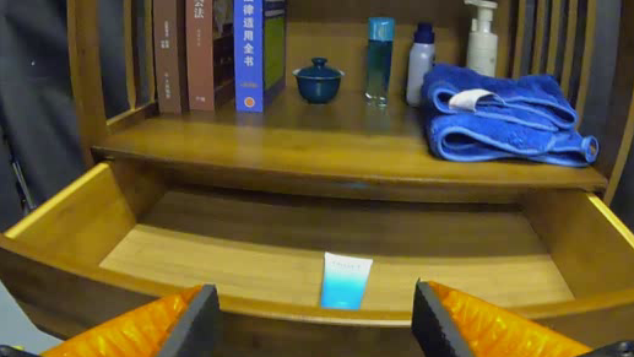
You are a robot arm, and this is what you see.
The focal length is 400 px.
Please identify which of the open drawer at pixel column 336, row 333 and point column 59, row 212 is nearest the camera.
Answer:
open drawer at pixel column 336, row 333
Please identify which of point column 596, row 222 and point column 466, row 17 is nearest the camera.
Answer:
point column 596, row 222
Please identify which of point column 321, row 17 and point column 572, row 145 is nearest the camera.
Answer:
point column 572, row 145
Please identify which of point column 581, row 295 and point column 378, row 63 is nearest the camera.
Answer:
point column 581, row 295
